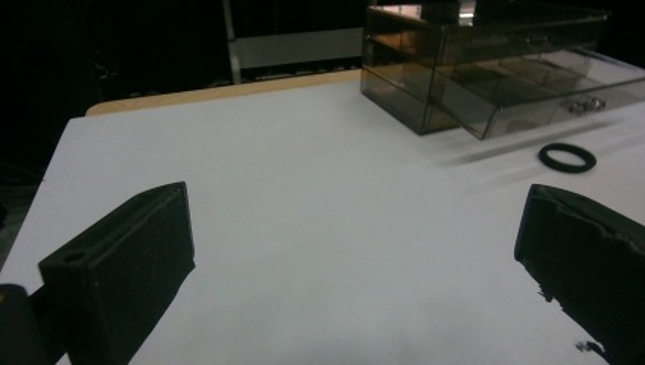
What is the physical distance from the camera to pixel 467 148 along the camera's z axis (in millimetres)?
329

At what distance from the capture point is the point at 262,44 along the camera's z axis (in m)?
1.737

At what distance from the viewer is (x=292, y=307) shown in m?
0.186

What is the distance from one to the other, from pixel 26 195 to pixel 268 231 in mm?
1610

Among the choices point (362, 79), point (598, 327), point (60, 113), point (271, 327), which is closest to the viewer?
point (598, 327)

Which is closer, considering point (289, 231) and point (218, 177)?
point (289, 231)

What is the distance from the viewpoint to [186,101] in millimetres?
468

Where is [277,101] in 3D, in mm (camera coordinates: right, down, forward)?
(-57, -103, 417)

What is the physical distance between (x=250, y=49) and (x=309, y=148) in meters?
1.597

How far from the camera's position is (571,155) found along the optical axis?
319 mm

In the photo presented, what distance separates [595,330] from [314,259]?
161mm

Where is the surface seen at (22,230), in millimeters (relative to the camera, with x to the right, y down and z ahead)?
(-214, 34, 233)

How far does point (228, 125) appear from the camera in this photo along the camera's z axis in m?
0.363

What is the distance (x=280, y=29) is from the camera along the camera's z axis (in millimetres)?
1744

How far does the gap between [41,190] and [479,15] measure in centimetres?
48.0

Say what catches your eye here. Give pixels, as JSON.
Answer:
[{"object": "black ring", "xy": [568, 157]}]

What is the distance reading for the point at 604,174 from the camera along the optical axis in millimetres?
295

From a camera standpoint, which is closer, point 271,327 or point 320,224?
point 271,327
